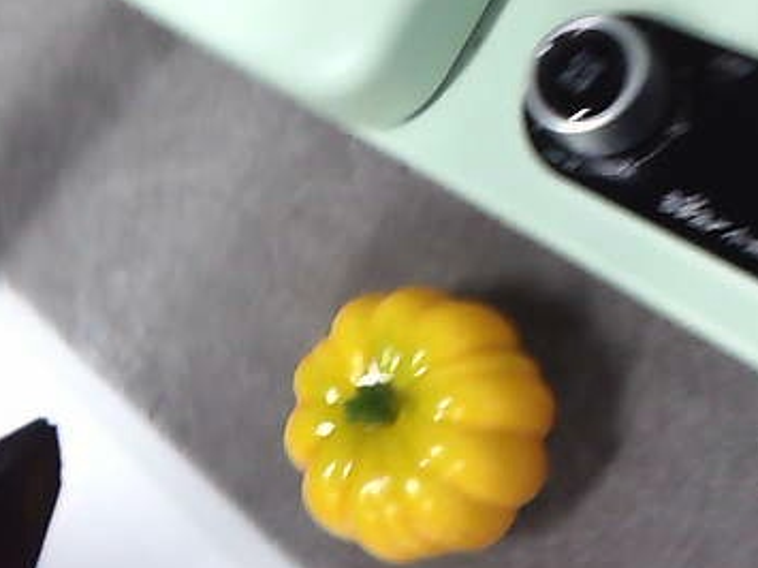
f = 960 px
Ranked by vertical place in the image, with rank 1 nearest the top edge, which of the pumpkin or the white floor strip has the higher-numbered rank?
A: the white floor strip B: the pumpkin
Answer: A
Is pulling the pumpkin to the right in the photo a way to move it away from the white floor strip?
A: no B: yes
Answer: B
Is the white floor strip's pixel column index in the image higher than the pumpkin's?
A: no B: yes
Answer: A
